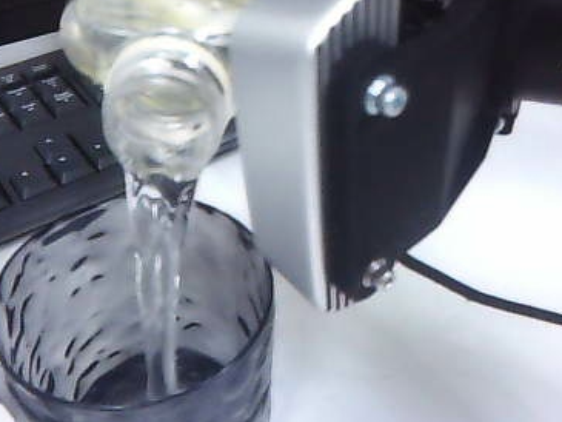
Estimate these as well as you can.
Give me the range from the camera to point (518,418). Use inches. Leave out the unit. 10.5
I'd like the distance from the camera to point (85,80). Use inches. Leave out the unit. 15.8
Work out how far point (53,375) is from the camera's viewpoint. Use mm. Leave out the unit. 228
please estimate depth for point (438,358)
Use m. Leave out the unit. 0.288
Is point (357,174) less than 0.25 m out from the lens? yes
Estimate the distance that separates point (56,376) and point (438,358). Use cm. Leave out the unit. 15.0
